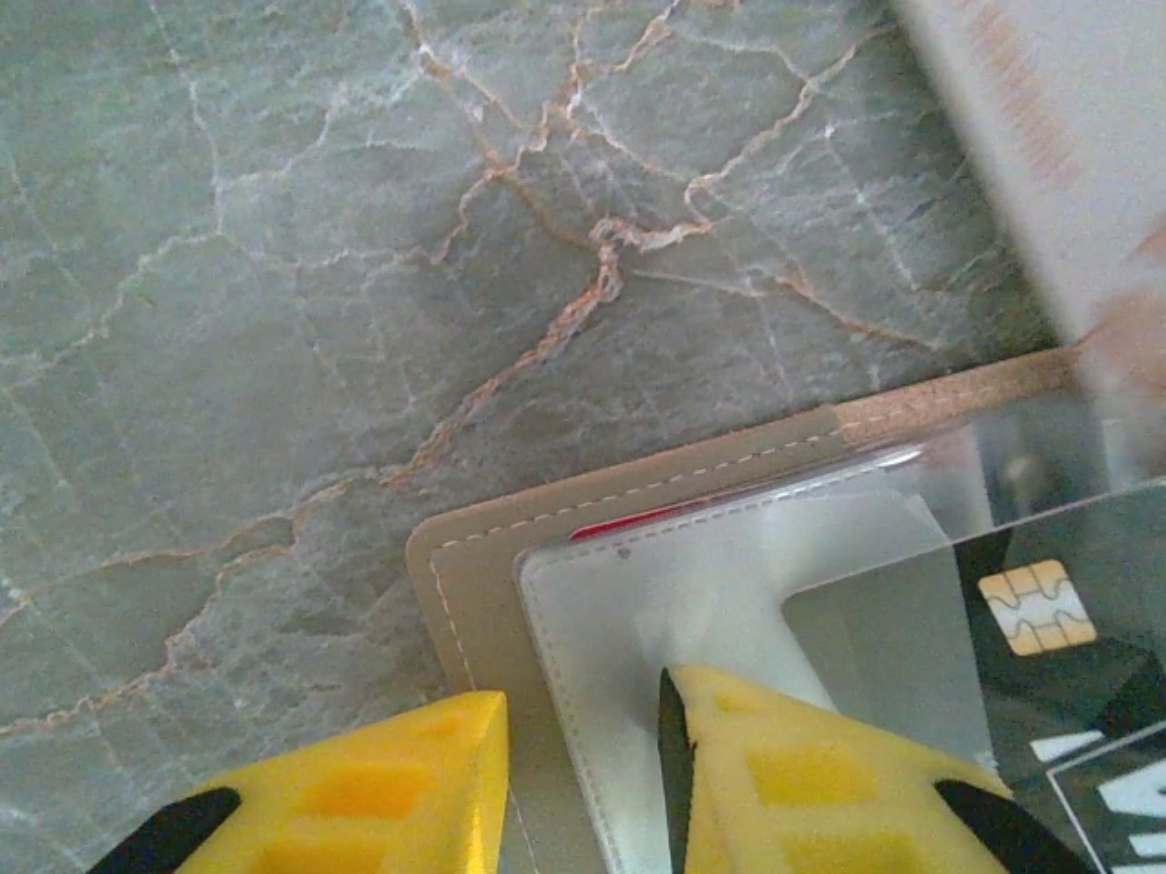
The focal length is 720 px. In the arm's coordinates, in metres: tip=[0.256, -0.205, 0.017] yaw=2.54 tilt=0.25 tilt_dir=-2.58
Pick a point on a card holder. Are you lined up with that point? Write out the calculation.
Card holder: at (472, 569)
Going straight down, the gripper lands at: (580, 687)
Gap right in the picture ~ -0.014 m
Gap up in the picture ~ 0.016 m
Picture right, in the arm's axes = (cos(yaw), sin(yaw)) = (cos(2.54), sin(2.54)) = (-0.824, 0.566)
Picture up, in the arm's axes = (-sin(yaw), cos(yaw)) = (-0.566, -0.824)
Move = gap right * picture right + gap up * picture up = -0.014 * (-0.824, 0.566) + 0.016 * (-0.566, -0.824) = (0.002, -0.021) m
New position = tip + move = (0.256, -0.205) + (0.002, -0.021) = (0.258, -0.226) m
Distance to move = sqrt(0.002**2 + (-0.021)**2) = 0.021 m
Lined up (within 0.02 m)? 0.021 >= 0.02, so no
